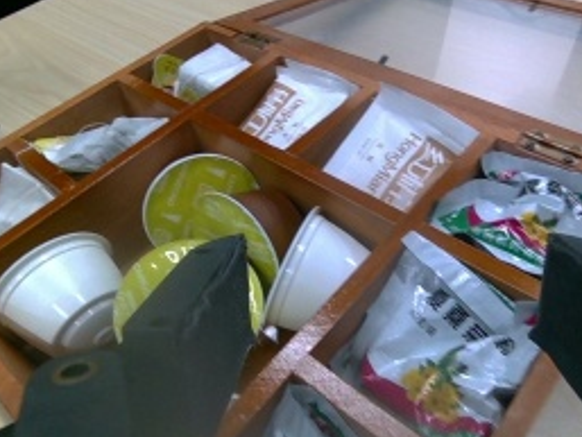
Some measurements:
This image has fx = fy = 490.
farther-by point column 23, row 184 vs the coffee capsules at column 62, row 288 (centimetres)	4.1
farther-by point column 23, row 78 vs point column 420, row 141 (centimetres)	19.8
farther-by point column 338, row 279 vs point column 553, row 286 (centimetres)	8.8
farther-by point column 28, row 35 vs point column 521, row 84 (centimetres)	17.6
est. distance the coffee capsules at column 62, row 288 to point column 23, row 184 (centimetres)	6.8
